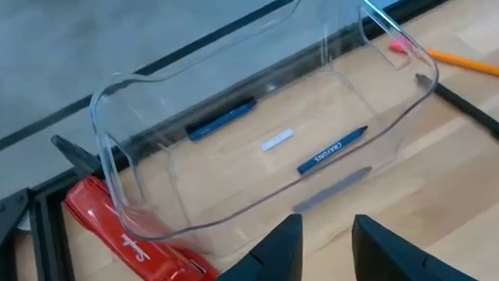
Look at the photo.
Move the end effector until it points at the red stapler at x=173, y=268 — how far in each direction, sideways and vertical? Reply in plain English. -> Correction is 11 cm left and 10 cm down.
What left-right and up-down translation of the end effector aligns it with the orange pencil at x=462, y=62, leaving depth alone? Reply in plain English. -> 18 cm right and 6 cm up, roughly.
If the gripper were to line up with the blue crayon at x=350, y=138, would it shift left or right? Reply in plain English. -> It's right for the blue crayon at x=350, y=138.
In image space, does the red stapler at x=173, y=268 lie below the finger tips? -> Yes.
